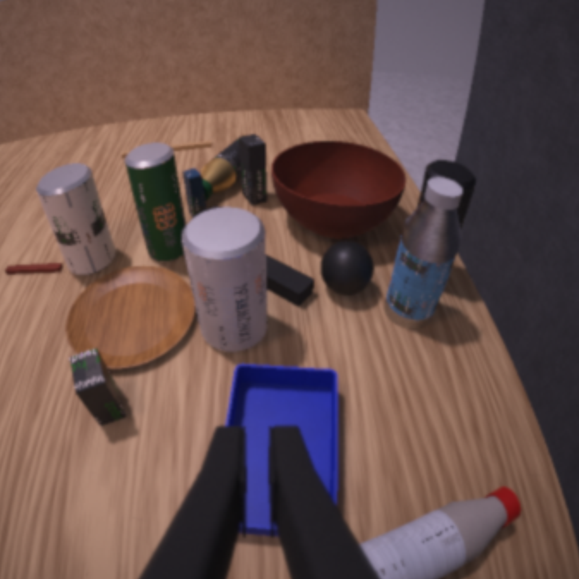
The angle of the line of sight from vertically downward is 45°.
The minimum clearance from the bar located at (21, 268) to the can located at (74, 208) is 0.7cm.
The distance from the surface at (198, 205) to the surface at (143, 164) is 14.3cm.
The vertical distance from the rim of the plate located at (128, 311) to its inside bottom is 0.8cm.
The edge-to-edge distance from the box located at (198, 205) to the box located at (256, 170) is 6.3cm.
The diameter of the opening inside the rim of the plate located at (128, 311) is 13.7cm.
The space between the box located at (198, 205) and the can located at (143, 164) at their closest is 3.8cm.
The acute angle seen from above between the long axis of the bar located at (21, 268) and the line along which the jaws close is 1°.
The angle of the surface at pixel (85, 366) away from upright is 90°.
